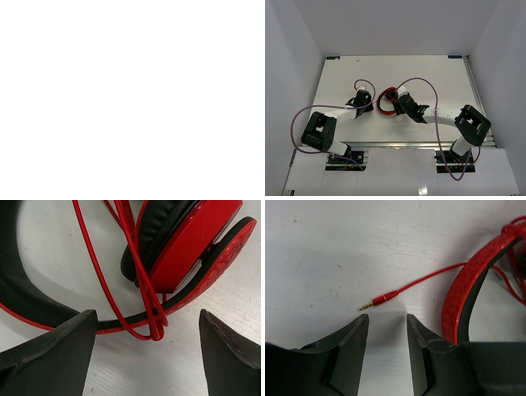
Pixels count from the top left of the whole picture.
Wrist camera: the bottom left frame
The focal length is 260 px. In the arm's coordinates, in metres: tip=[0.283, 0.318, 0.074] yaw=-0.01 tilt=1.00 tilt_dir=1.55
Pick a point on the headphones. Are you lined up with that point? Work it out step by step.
Headphones: pixel (191, 235)
Where the gripper would land if it went straight down: (146, 317)
Gap right in the image ≈ 0.022 m
Gap up in the image ≈ 0.040 m
Image right, in the arm's axes = (cos(yaw), sin(yaw)) = (cos(-0.01), sin(-0.01)) = (1.000, -0.010)
Image up, in the arm's axes = (-sin(yaw), cos(yaw)) = (0.010, 1.000)
Move = gap right × image right + gap up × image up = 0.022 × (1.000, -0.010) + 0.040 × (0.010, 1.000) = (0.022, 0.040) m
Goal = tip + move = (0.283, 0.318) + (0.022, 0.040) = (0.305, 0.358) m
Distance to move = √(0.022² + 0.040²) = 0.046 m
Lined up (within 0.02 m)? 0.046 ≥ 0.02, so no
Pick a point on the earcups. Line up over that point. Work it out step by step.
Earcups: pixel (164, 206)
Where the gripper would land if it went straight down: (146, 317)
Gap right in the image ≈ 0.008 m
Gap up in the image ≈ 0.055 m
Image right, in the arm's axes = (cos(yaw), sin(yaw)) = (cos(-0.01), sin(-0.01)) = (1.000, -0.010)
Image up, in the arm's axes = (-sin(yaw), cos(yaw)) = (0.010, 1.000)
Move = gap right × image right + gap up × image up = 0.008 × (1.000, -0.010) + 0.055 × (0.010, 1.000) = (0.009, 0.055) m
Goal = tip + move = (0.283, 0.318) + (0.009, 0.055) = (0.292, 0.373) m
Distance to move = √(0.009² + 0.055²) = 0.056 m
Already lined up (within 0.02 m)? 0.056 ≥ 0.02, so no
